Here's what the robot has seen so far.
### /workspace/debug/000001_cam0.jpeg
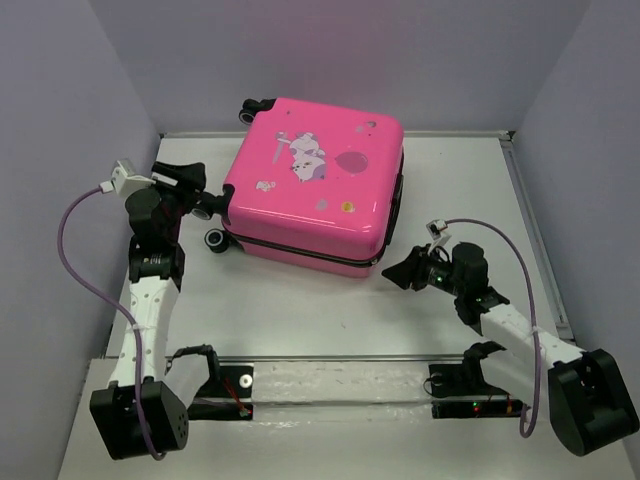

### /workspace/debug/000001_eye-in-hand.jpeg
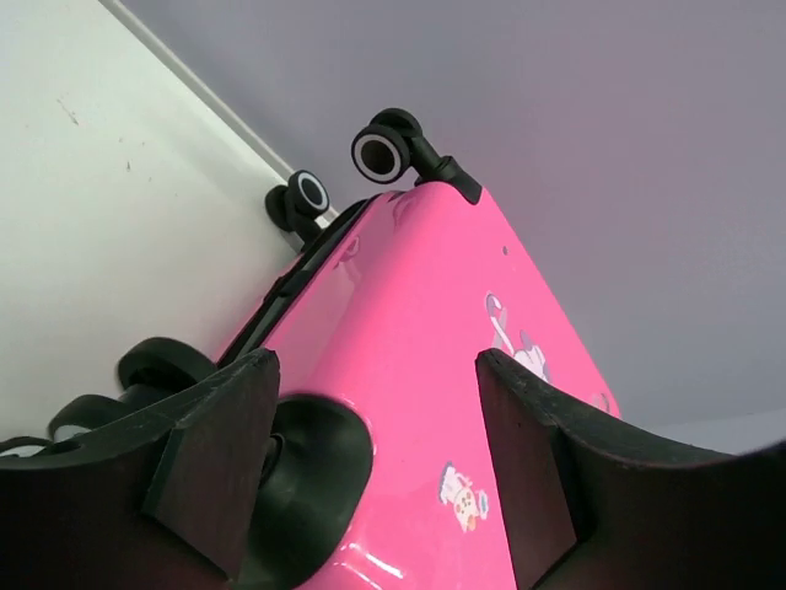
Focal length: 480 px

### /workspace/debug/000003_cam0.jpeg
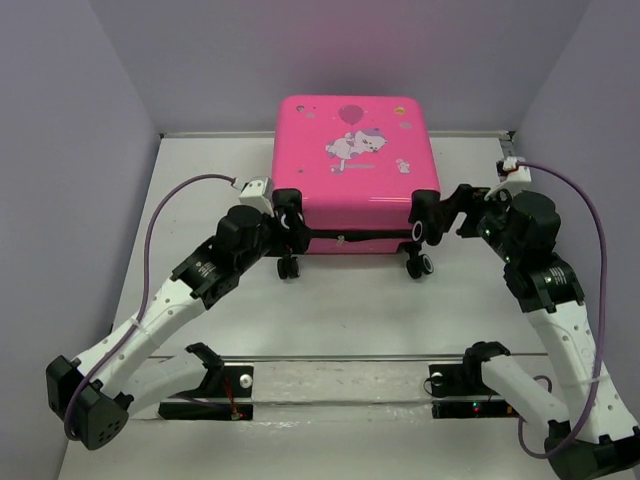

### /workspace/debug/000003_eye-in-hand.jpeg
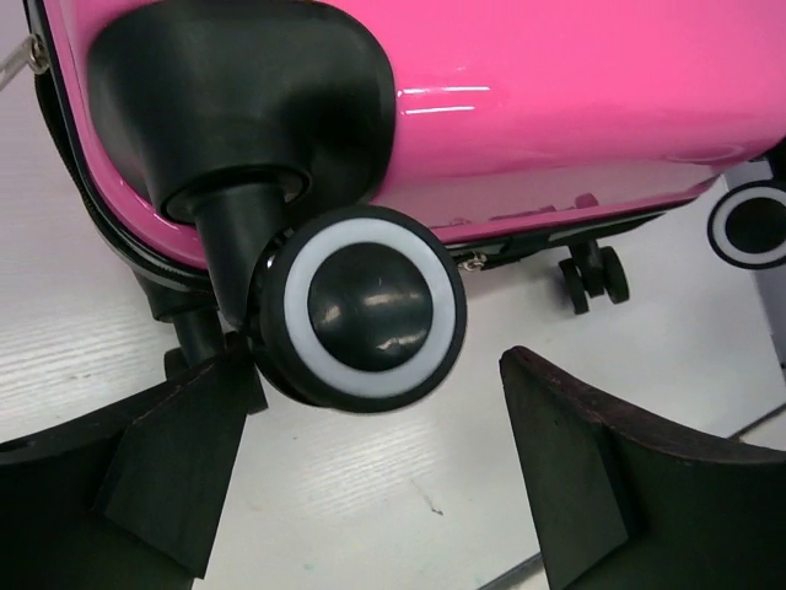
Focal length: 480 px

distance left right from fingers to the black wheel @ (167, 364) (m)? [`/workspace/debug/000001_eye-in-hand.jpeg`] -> 0.090 m to the left
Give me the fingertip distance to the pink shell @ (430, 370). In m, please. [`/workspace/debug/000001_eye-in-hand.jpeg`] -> 0.131 m
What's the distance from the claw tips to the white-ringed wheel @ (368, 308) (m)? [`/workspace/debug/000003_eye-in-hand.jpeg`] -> 0.042 m
